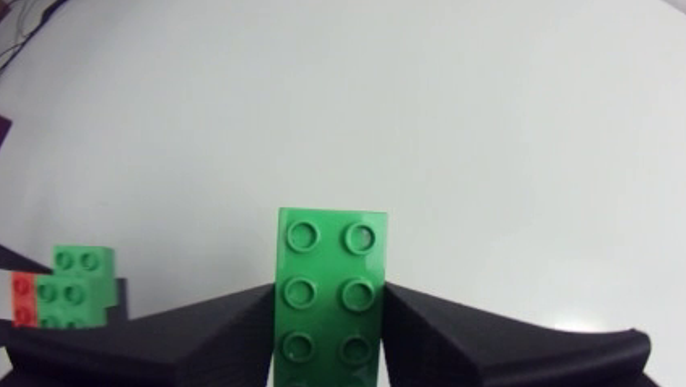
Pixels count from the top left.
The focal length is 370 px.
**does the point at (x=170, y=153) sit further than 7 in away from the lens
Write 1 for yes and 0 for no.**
1

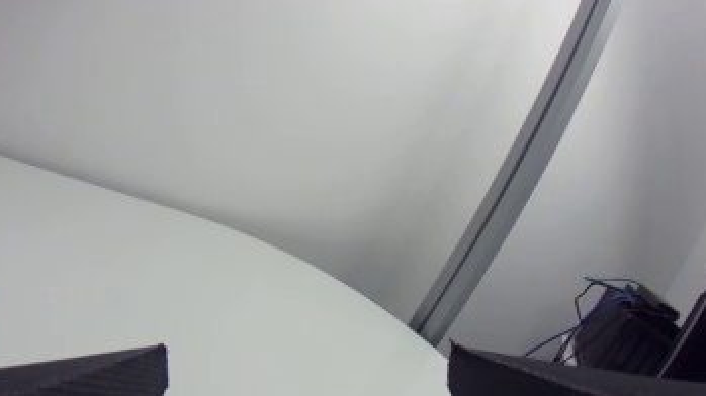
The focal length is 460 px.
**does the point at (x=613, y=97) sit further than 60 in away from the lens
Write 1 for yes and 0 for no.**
0

